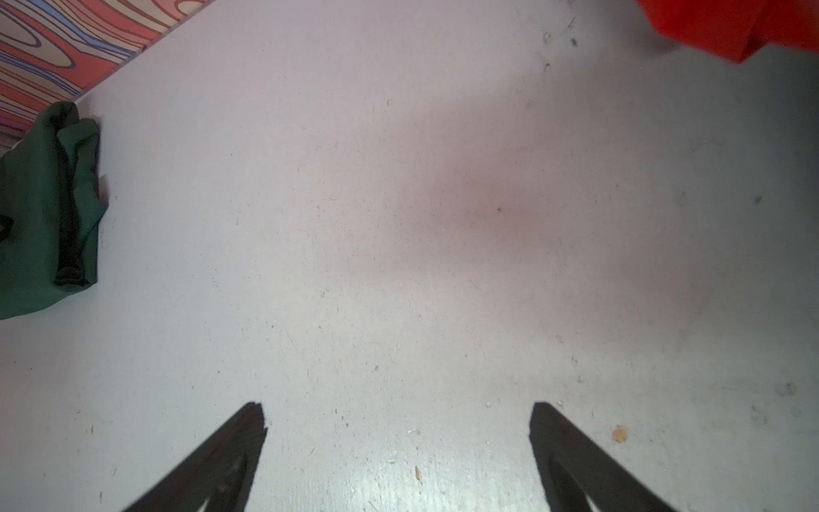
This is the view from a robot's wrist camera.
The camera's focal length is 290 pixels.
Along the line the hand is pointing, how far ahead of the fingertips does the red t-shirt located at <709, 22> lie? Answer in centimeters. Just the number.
6
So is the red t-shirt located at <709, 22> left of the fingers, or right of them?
right
